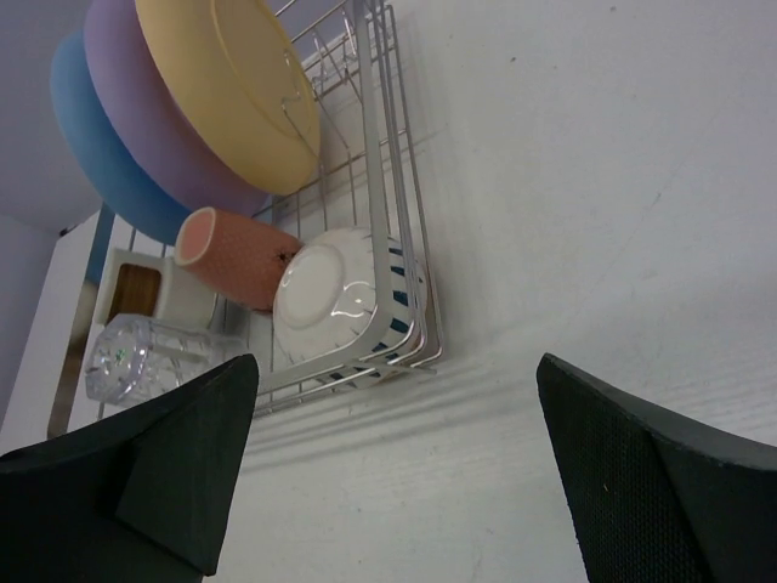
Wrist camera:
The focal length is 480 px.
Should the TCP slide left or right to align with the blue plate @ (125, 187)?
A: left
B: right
A
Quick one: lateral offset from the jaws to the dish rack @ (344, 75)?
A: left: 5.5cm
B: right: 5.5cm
A
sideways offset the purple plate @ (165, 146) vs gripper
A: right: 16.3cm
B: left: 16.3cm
B
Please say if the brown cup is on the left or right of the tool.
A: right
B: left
B
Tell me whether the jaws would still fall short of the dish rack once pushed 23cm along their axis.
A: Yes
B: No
A
